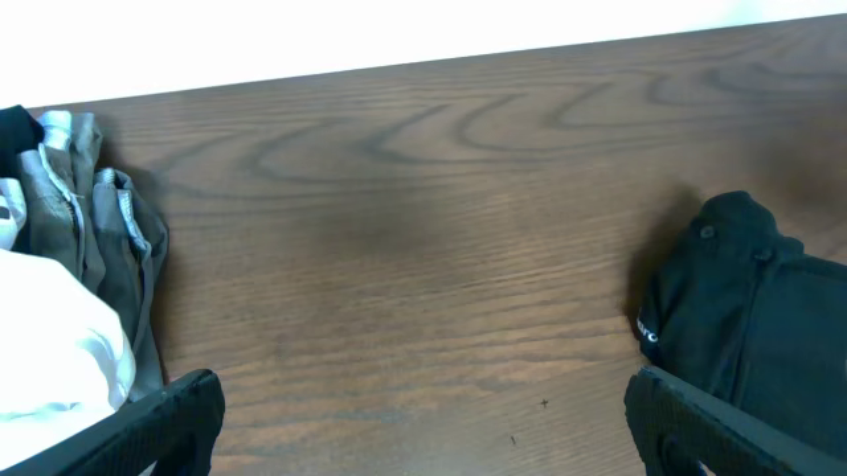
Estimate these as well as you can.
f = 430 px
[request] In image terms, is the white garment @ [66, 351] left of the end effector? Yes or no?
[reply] yes
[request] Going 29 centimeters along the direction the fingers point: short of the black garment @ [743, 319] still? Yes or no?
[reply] no
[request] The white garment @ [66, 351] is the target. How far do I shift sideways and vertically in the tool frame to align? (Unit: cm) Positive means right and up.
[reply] [-19.0, -8.0]
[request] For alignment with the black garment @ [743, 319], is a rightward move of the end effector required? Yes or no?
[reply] yes
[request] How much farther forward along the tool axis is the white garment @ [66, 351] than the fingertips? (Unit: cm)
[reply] 10.5
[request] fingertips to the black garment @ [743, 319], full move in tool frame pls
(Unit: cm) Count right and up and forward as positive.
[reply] [26.1, -14.2, 21.5]
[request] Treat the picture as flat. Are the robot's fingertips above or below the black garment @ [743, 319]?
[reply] below
